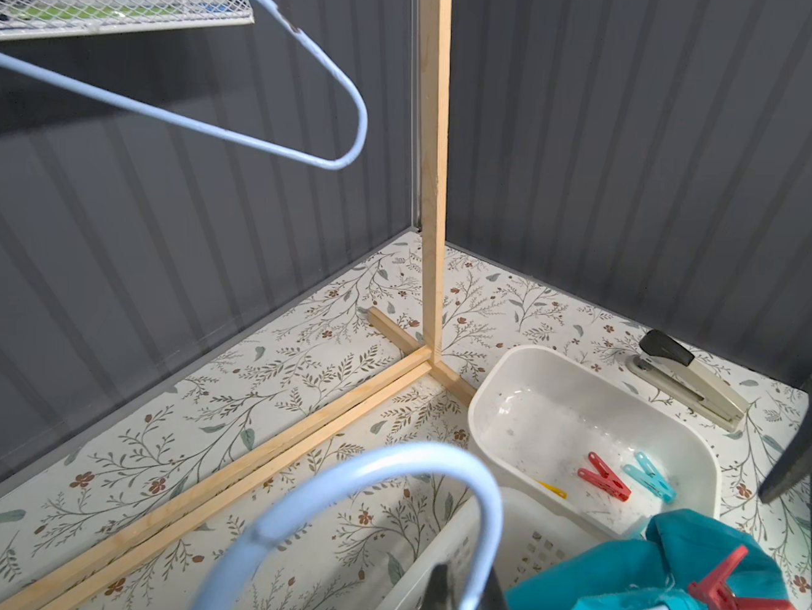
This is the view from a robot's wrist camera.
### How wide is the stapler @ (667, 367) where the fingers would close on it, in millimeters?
Roughly 56 mm

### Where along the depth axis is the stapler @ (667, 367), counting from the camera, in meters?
Roughly 0.553 m

